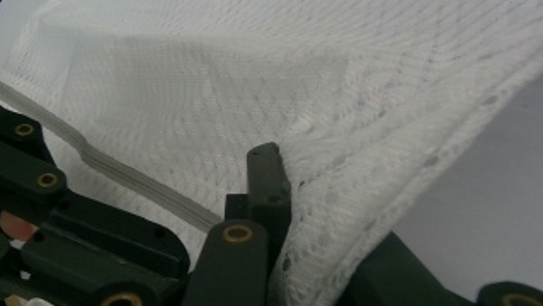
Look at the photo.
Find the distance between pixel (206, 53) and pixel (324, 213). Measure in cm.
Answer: Approximately 12.3 centimeters.
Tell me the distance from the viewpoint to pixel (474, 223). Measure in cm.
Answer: Approximately 11.7 centimeters.
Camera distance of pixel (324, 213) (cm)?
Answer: Maybe 8.0 centimeters.
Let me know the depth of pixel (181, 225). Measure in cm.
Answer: Around 15.5 centimeters.
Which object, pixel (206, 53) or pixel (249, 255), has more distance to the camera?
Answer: Pixel (206, 53) is deeper.
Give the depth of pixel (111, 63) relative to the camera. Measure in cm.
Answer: Roughly 21.9 centimeters.
